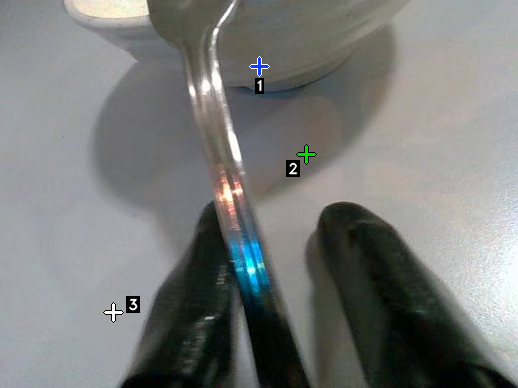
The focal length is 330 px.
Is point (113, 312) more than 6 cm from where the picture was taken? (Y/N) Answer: Y
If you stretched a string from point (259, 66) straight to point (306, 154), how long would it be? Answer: Around 3.6 cm
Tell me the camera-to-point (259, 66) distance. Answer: Around 10.8 cm
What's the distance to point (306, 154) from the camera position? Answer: Around 12.4 cm
